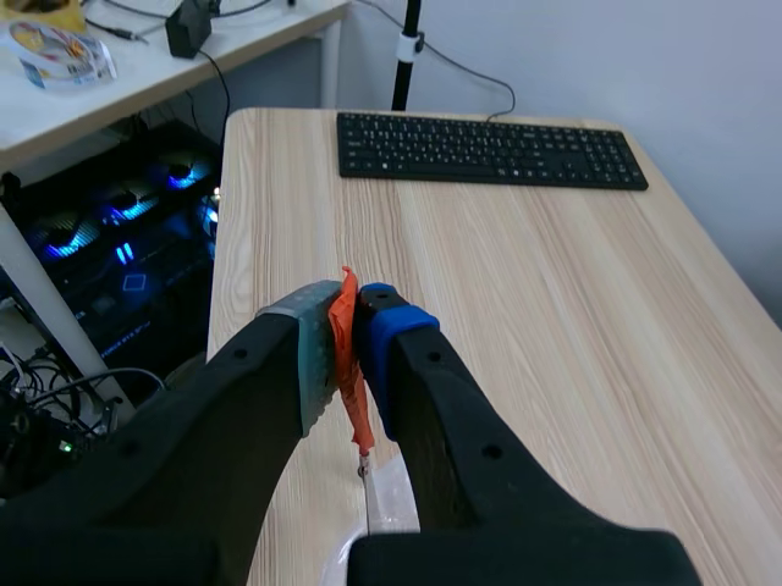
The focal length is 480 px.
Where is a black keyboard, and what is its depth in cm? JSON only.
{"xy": [489, 150], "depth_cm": 62.2}
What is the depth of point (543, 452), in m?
0.395
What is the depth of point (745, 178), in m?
0.678
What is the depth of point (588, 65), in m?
0.706
